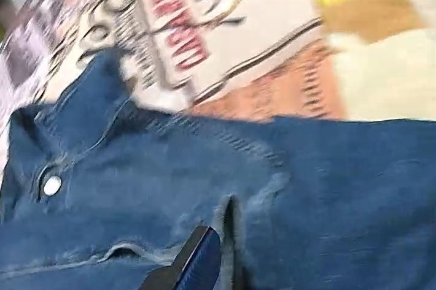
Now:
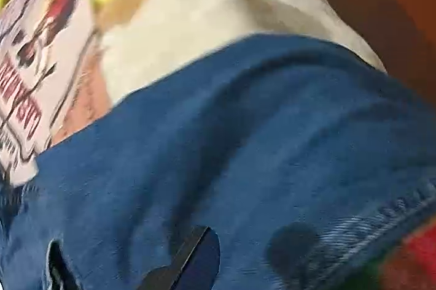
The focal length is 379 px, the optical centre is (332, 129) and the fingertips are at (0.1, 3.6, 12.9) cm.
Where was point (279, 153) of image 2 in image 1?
out of view
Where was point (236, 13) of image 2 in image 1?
out of view
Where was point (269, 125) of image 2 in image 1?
out of view
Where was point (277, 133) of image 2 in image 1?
out of view
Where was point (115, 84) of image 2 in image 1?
[352, 93]
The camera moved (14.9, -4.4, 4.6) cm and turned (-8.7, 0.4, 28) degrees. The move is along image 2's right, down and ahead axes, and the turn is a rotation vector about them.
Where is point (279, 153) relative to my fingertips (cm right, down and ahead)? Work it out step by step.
Same point in image 1: out of view, so can't triangulate
Estimated depth: about 16.2 cm
Right of the camera = (x - centre x) * depth / focal length = (279 - 332) * 16.2 / 379 = -2.3 cm
Down from the camera = (y - centre y) * depth / focal length = (153 - 129) * 16.2 / 379 = 1.0 cm
From the fingertips = (right, down, depth) - fingertips = (-2.3, 1.0, 16.2) - (0.1, 3.6, 12.9) = (-2.4, -2.6, 3.3) cm
Between the fingers? no
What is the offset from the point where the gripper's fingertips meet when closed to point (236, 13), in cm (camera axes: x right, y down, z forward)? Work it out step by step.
Same point in image 1: out of view, so can't triangulate
Estimated depth: about 23.5 cm
Right of the camera: about -6.3 cm
Down from the camera: about -7.7 cm
From the fingertips = (right, down, depth) - fingertips = (-6.3, -7.7, 23.5) - (0.1, 3.6, 12.9) = (-6.4, -11.3, 10.6) cm
Between the fingers? no
